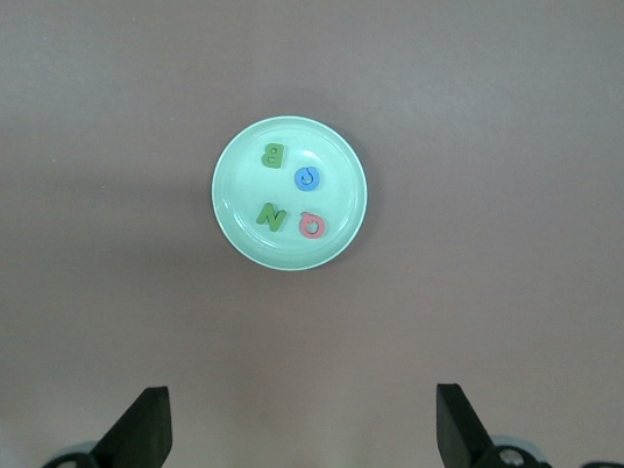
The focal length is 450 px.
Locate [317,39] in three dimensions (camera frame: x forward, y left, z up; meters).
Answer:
(0.557, -0.007, 0.243)

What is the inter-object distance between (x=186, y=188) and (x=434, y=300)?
37.1 centimetres

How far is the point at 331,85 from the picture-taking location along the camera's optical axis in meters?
0.568

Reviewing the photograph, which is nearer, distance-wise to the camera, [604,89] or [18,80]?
[604,89]

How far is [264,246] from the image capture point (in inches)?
23.98

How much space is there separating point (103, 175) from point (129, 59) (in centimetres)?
15.5

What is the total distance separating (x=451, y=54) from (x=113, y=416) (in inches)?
27.66

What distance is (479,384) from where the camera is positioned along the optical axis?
638mm

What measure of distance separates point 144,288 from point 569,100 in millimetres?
619

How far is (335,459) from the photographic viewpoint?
2.235ft

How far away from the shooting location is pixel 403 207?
23.36 inches

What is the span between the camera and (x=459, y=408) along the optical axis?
5.01 inches

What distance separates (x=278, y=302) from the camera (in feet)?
2.084

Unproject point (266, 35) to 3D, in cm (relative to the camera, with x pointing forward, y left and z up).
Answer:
(56.1, 5.7, 24.8)

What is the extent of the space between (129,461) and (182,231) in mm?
521

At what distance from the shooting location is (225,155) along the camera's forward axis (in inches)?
22.52

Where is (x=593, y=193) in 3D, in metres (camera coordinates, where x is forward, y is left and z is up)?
(0.568, -0.368, 0.053)

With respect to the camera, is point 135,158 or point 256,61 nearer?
point 256,61

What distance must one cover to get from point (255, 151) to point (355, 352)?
1.021 ft

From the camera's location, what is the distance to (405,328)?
2.063ft

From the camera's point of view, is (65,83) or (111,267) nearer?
(65,83)
